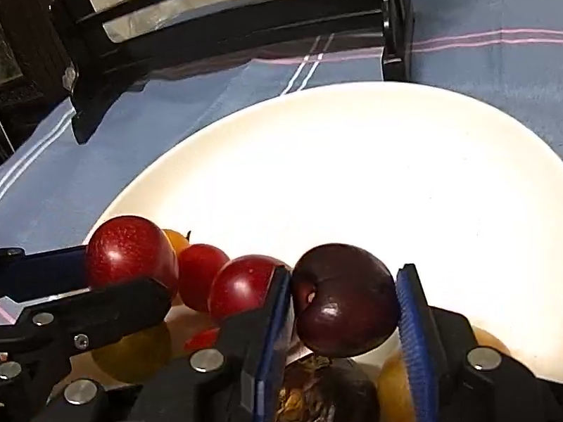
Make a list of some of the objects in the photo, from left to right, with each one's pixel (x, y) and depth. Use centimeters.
- red cherry tomato: [199, 264], 18.4 cm
- red cherry tomato: [242, 284], 15.5 cm

